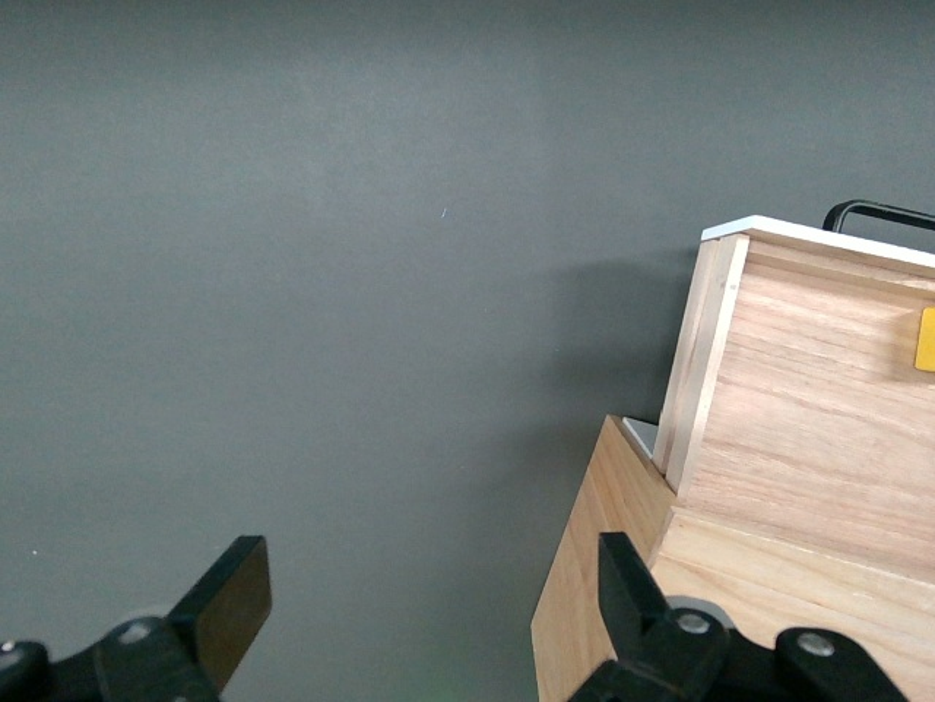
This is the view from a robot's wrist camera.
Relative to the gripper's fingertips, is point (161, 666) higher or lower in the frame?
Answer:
lower
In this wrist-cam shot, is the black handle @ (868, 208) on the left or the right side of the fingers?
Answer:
right
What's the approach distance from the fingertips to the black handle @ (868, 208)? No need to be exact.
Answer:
approximately 26 centimetres
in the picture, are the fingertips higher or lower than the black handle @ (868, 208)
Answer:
lower
